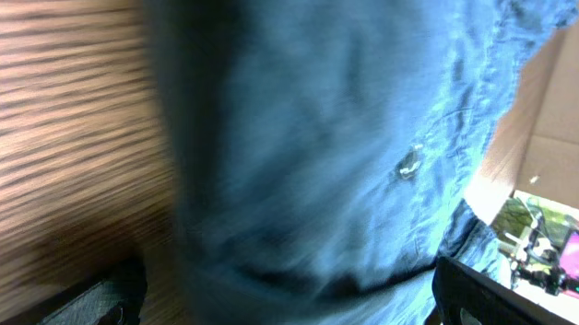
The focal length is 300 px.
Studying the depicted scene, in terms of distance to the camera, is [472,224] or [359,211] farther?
[472,224]

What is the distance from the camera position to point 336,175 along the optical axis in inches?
3.54

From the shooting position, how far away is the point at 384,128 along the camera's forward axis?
3.73 inches

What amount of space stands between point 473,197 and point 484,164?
1.87 inches

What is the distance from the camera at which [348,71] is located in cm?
8.2

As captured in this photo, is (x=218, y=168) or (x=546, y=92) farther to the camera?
(x=546, y=92)

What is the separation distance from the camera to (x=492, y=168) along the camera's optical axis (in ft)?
1.441

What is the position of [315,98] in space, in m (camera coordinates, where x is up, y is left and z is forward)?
(0.017, -0.007, 0.079)

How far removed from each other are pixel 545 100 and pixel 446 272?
2.287 feet

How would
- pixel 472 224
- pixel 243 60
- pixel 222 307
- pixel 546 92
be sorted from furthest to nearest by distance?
pixel 546 92 → pixel 472 224 → pixel 222 307 → pixel 243 60

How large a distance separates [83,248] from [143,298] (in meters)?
0.026

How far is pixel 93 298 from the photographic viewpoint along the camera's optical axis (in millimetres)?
71

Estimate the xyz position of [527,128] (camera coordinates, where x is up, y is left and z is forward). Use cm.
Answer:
(6.4, -44.7, 55.2)

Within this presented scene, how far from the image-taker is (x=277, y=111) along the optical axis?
0.248 feet

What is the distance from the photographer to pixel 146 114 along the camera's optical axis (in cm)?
8.5

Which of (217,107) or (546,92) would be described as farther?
(546,92)

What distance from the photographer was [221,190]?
7.9 centimetres

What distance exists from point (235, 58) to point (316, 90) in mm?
22

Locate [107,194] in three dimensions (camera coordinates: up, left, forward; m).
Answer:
(-0.009, 0.051, 0.084)

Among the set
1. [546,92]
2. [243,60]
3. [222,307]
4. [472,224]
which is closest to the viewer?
[243,60]

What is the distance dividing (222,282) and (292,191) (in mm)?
34

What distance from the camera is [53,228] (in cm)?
7.7

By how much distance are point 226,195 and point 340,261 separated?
0.163 feet
